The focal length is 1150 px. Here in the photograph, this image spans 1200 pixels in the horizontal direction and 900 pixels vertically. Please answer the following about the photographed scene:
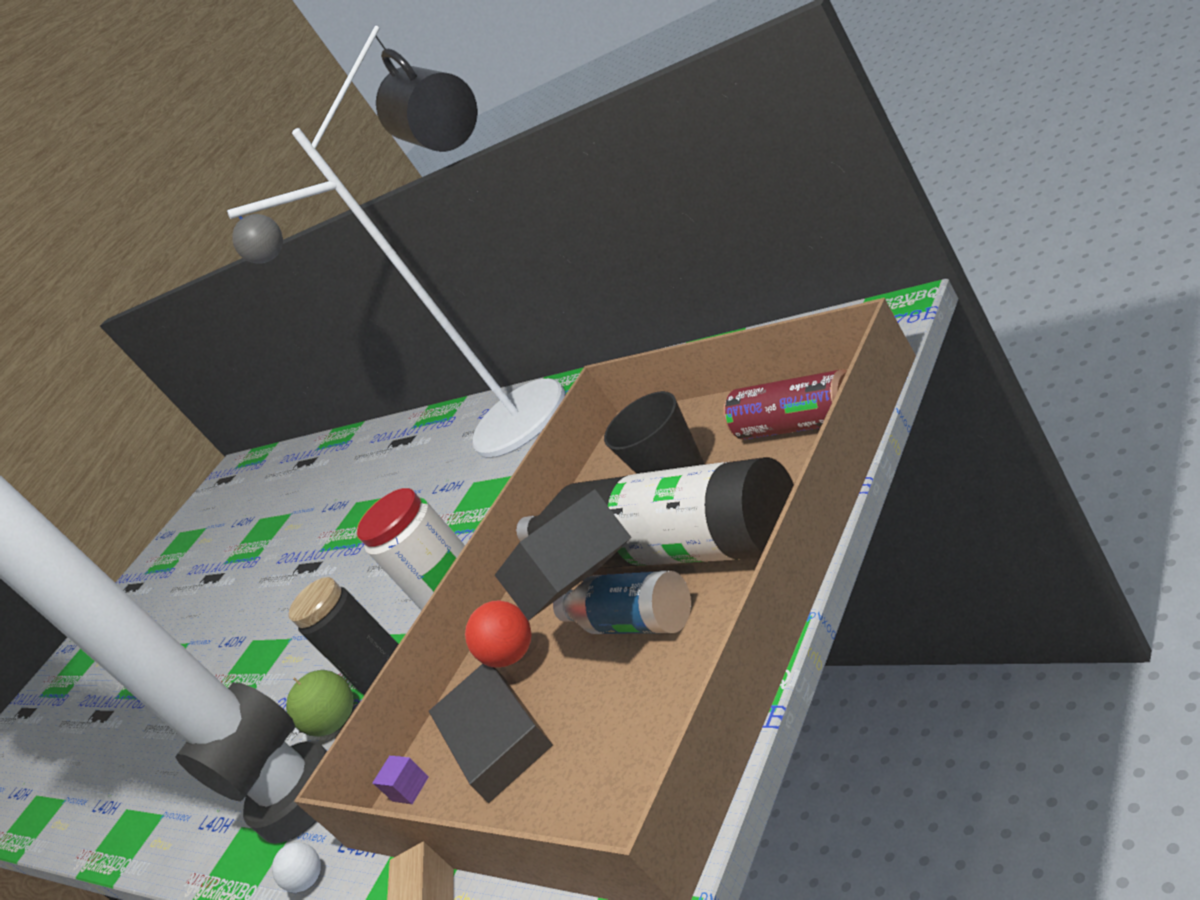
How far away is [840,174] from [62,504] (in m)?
2.812

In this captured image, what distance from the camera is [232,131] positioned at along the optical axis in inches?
180.68

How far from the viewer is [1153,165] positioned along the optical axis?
2.375 m

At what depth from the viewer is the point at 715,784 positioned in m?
0.838

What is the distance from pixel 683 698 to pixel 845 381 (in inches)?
12.59

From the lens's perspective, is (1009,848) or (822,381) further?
(1009,848)

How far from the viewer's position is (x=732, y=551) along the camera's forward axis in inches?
39.78

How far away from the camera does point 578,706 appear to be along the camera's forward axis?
1.027 meters

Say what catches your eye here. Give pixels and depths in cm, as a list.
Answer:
- jar (342, 631): 119.0 cm

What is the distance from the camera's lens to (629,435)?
4.017 feet

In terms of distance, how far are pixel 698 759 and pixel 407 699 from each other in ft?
1.310

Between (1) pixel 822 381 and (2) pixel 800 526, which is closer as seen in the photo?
(2) pixel 800 526

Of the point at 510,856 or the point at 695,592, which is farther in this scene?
the point at 695,592

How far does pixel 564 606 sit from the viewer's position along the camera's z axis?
109.0 centimetres

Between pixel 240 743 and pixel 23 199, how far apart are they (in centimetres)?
307.2

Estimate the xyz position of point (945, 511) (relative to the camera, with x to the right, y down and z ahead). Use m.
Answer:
(0.441, 0.078, 1.473)

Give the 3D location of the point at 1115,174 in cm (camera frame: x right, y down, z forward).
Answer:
(108.5, -58.0, 243.0)

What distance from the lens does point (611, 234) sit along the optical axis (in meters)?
1.379
